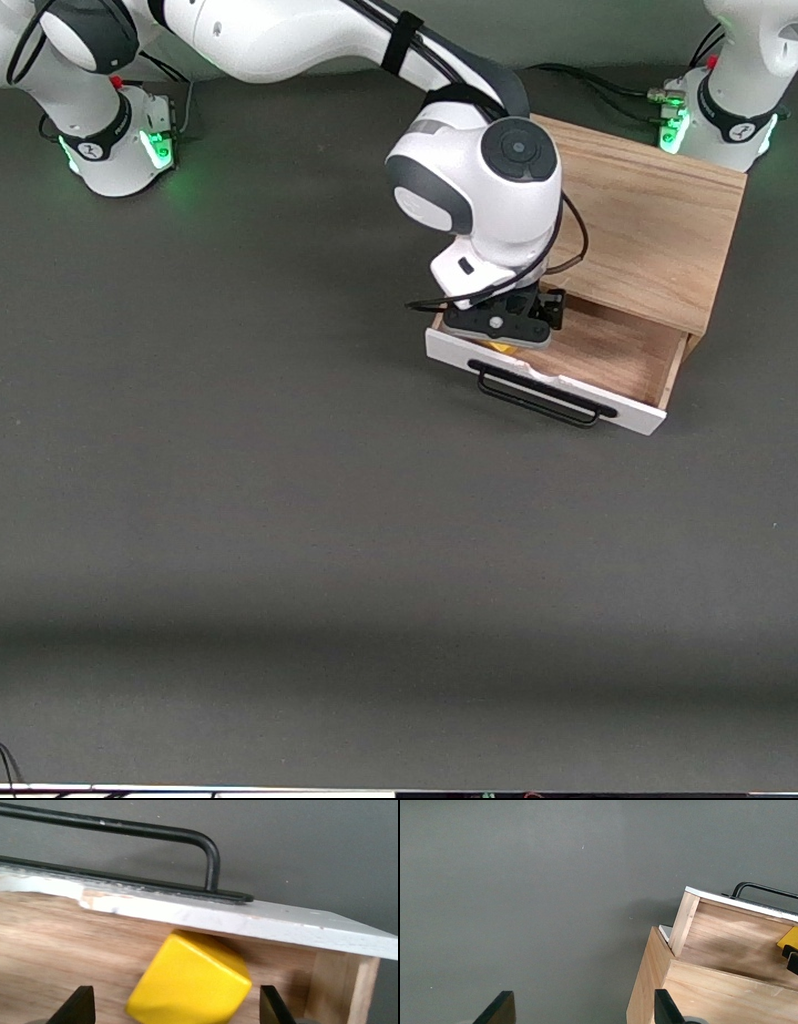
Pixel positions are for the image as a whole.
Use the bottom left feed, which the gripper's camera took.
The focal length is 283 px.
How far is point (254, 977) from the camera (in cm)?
19.7
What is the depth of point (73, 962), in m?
0.204
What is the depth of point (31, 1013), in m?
0.210
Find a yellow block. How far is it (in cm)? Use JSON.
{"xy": [190, 1000], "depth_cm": 15.0}
